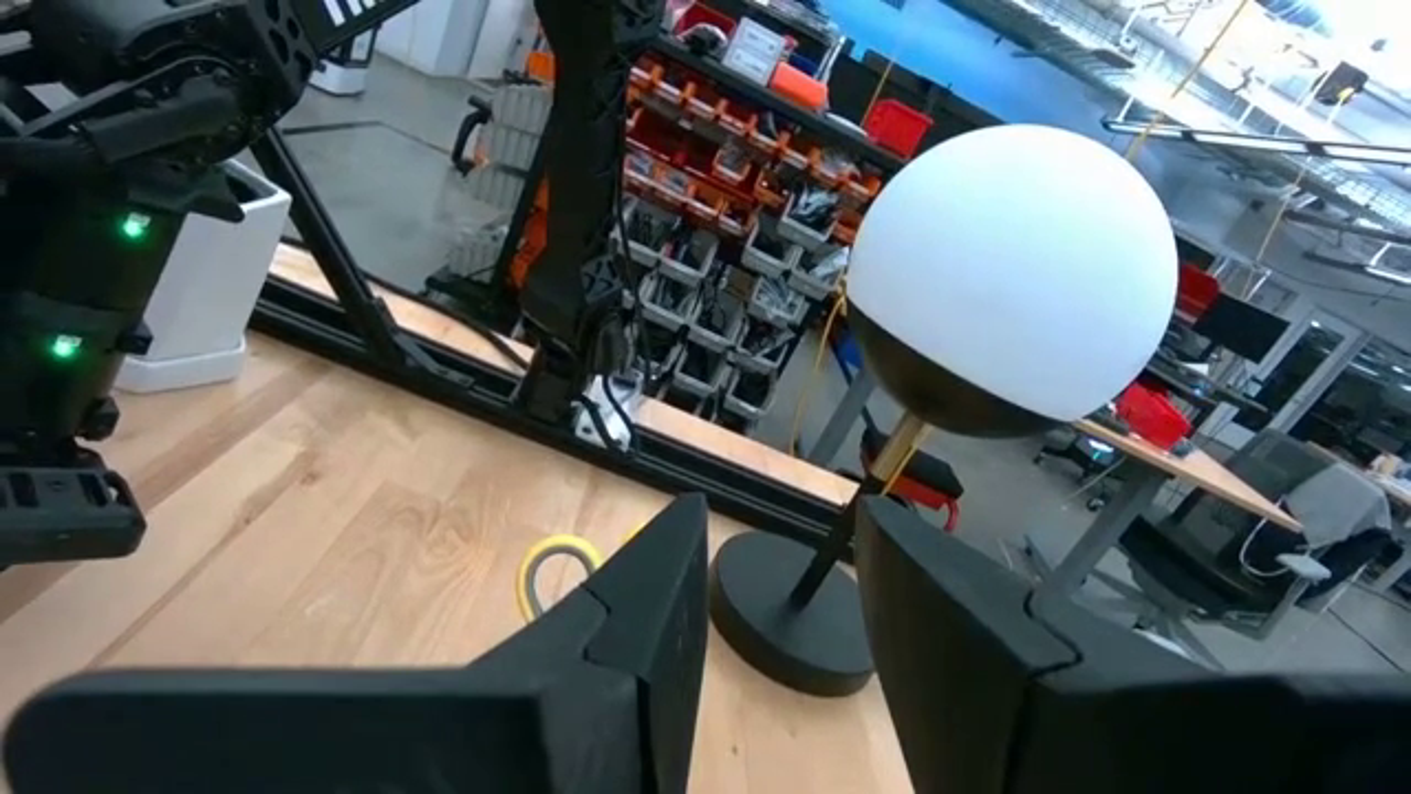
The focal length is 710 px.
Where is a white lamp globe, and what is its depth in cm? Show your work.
Position in the image: (1010, 272)
Endpoints: (1011, 126), (1011, 435)
Span in the image = 435 - 126 = 309 px
Physical span ≈ 18.4 cm
Distance = focal length × physical span / span in the image = 710 × 18.4 / 309 = 42.3 cm
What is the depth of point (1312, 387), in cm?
467.2
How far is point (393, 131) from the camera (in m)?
4.54
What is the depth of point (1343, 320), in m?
4.64
